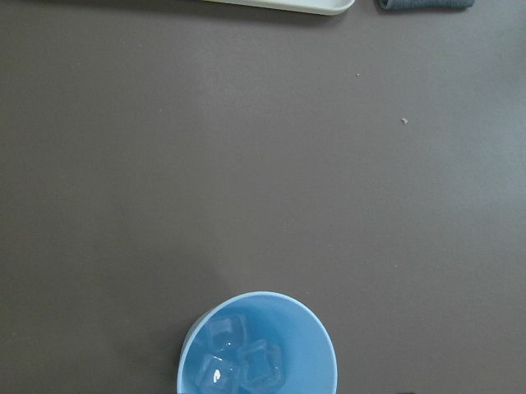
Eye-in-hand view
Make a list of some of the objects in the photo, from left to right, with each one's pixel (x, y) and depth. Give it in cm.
- clear ice cube: [216, 375]; 24.0 cm
- clear ice cube: [225, 332]; 24.7 cm
- clear ice cube: [260, 361]; 24.3 cm
- blue plastic cup: [310, 363]; 20.5 cm

